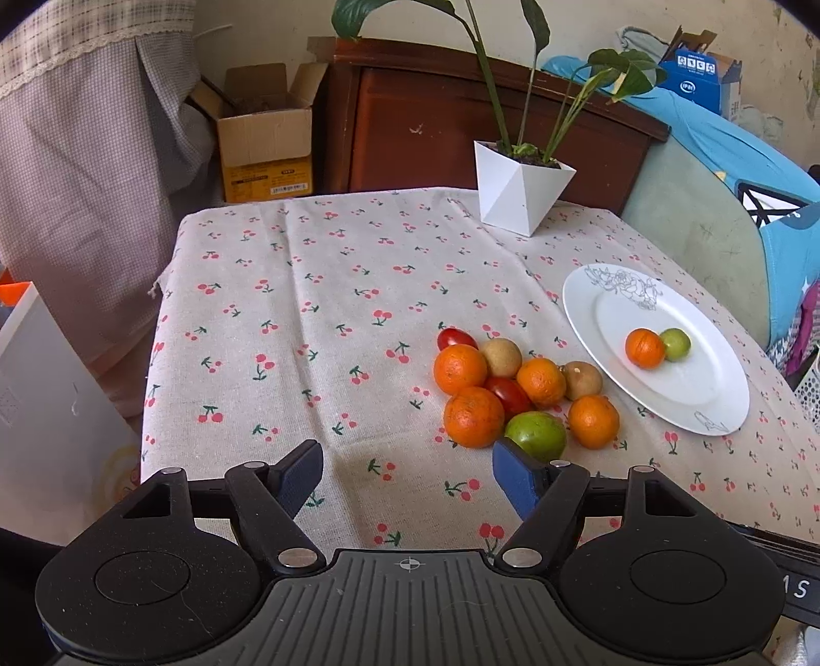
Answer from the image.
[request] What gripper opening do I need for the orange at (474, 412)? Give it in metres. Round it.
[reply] 0.03 m
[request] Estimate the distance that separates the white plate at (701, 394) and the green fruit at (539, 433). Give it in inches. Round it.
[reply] 7 in
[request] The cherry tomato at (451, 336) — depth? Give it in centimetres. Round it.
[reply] 23 cm
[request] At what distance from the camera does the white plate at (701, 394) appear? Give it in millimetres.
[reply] 247 mm
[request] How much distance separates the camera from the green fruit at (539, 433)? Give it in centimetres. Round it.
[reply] 18 cm
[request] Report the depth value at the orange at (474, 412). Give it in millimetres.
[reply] 184 mm
